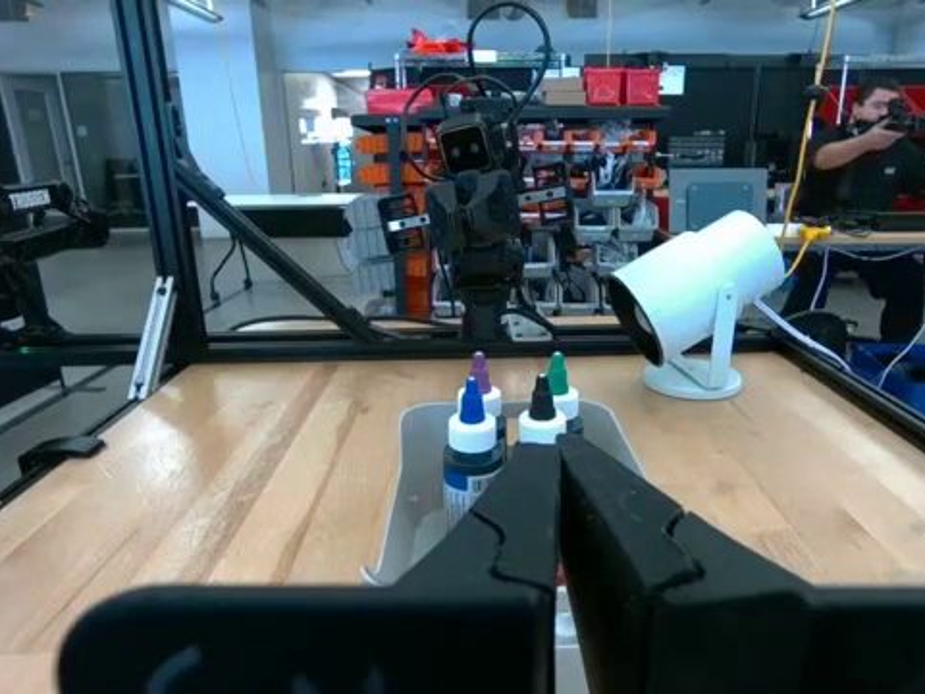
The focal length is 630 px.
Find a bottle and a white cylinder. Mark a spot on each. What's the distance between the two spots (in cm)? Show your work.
Bottle: pixel (473, 452), depth ≈ 35.2 cm
White cylinder: pixel (677, 276), depth ≈ 59.8 cm
Difference in the image plane ≈ 22.6 cm
Depth difference = 59.8 - 35.2 = 24.6 cm
Total distance = sqrt(difference in the image plane^2 + depth difference^2) = sqrt(22.6^2 + 24.6^2) = 33.4 cm
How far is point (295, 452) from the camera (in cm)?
53.7
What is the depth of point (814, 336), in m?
0.727
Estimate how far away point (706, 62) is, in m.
4.219
